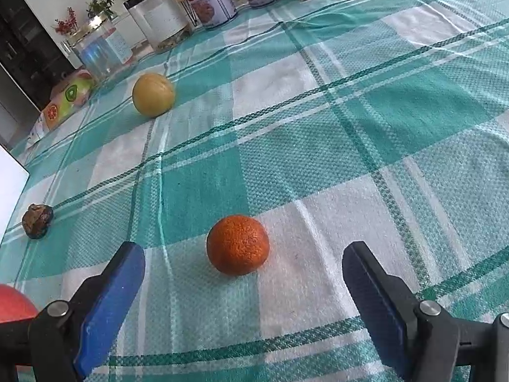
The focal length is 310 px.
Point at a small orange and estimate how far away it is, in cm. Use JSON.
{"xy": [238, 245], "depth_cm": 14.2}
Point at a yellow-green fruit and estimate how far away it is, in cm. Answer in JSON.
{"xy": [153, 92], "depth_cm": 31.1}
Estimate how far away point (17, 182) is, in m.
0.399
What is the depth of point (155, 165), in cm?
26.0
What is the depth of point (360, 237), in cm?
14.1
